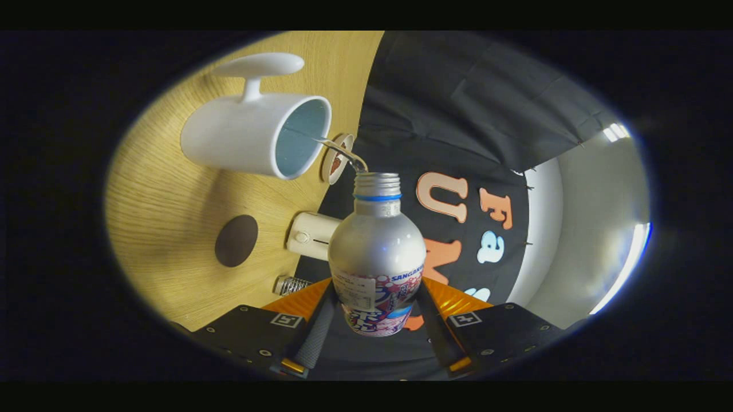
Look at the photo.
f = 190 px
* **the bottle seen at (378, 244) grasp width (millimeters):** 60
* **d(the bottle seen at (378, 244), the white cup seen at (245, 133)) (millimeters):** 96
